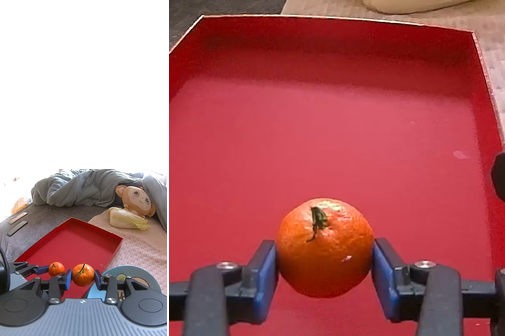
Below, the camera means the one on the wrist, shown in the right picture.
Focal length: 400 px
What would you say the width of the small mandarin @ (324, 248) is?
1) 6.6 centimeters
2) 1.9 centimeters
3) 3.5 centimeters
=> 3
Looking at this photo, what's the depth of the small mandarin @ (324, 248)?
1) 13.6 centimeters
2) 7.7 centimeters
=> 1
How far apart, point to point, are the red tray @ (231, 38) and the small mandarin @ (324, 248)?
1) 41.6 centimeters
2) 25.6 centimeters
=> 2
